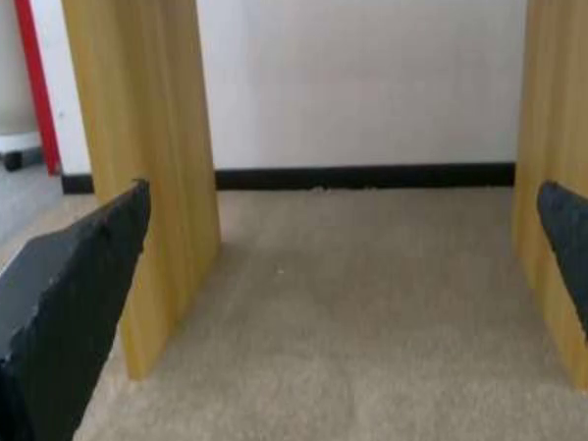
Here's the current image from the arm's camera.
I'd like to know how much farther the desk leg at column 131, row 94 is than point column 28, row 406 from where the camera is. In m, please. 0.634 m
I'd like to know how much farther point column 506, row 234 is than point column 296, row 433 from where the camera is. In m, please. 0.345 m
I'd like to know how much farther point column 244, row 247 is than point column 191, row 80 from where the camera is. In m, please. 0.143 m
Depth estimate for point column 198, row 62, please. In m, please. 0.952 m
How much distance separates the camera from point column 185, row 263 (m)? 0.896 m
